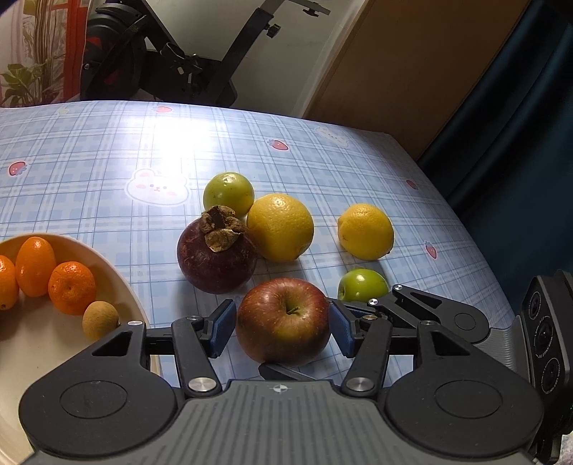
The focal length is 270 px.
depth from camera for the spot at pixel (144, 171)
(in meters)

about 0.248 m

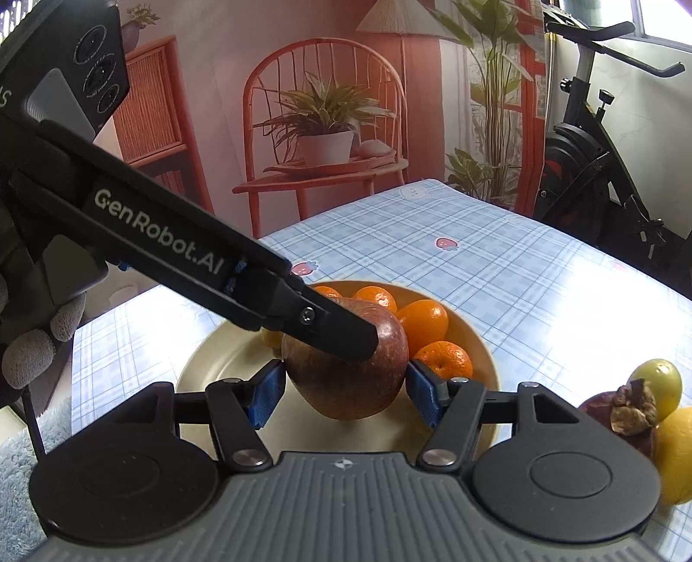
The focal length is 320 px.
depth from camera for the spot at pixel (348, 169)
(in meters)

about 0.798 m

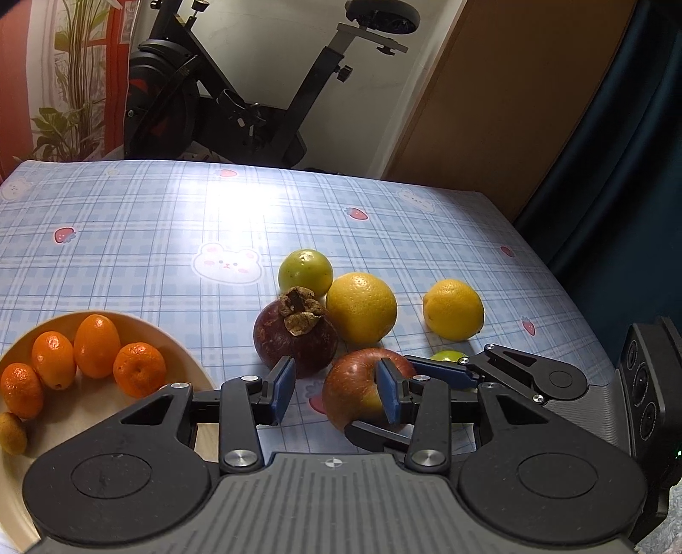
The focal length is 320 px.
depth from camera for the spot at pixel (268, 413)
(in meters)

about 0.096 m

